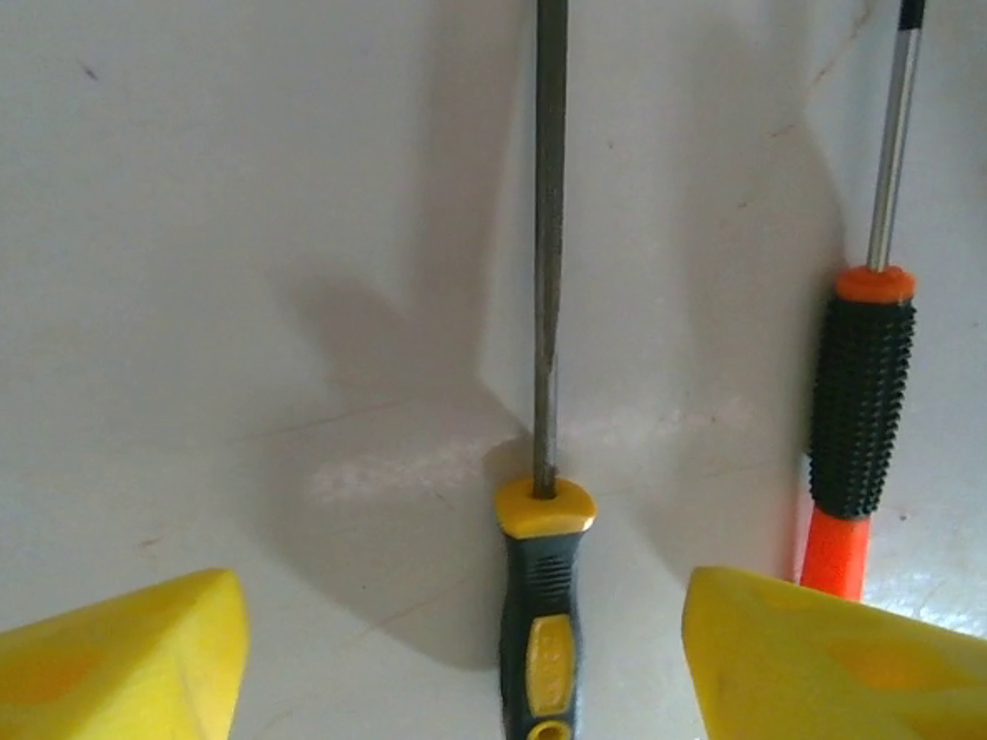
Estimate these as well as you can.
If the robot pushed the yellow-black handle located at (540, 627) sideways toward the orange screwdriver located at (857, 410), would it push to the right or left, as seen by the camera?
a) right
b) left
a
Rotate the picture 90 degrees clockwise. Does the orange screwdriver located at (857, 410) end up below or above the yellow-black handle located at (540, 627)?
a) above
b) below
b
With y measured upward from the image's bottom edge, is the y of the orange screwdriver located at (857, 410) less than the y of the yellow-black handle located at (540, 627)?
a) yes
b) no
b
